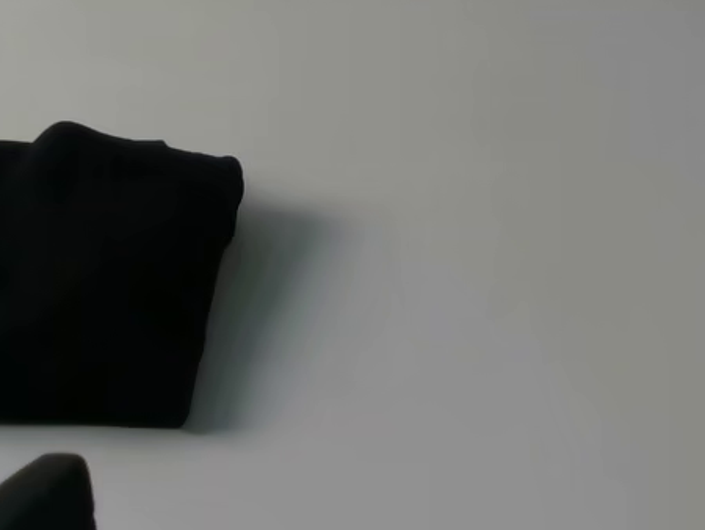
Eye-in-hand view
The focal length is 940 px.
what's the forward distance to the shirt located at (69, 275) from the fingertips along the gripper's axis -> It's 298 millimeters.
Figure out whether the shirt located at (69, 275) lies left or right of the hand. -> Going by the photo, left.
